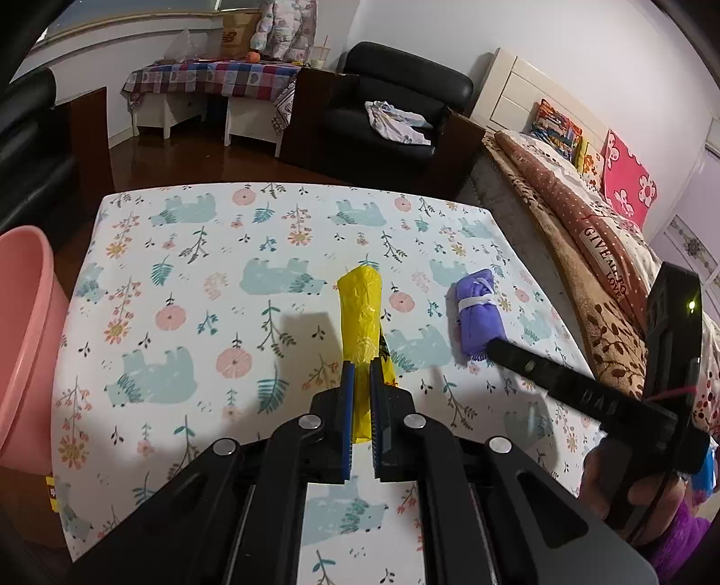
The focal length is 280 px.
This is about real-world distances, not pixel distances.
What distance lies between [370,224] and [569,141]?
1890mm

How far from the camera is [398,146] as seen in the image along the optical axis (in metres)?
1.108

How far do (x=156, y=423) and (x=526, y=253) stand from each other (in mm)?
757

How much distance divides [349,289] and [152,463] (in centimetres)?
15.5

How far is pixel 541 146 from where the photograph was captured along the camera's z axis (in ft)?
3.427

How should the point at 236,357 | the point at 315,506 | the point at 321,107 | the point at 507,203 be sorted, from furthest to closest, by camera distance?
the point at 321,107 → the point at 507,203 → the point at 236,357 → the point at 315,506

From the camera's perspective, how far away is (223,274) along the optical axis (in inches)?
7.66

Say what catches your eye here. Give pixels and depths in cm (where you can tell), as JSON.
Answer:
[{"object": "pink plastic bin", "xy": [27, 341]}, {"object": "floral bear cloth", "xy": [202, 251], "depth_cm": 20.0}, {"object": "white strip", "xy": [473, 302], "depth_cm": 22.1}, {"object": "black armchair", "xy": [409, 74], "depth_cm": 125.7}, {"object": "rolled yellow plastic bag", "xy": [360, 315], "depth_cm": 14.1}]

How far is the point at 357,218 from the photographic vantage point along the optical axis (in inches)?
11.32

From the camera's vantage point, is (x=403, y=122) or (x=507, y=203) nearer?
(x=507, y=203)

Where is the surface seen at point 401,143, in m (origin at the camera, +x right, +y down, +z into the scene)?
(0.178, -0.688, 1.103)

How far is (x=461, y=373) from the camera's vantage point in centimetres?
20.2

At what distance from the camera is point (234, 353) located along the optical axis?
0.161 m

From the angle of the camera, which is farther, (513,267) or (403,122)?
(403,122)

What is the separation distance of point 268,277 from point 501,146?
131.2 cm

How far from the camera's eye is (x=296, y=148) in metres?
1.258

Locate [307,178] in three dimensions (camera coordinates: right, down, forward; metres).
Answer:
(-0.273, -0.595, 1.292)

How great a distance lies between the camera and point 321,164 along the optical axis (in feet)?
4.251
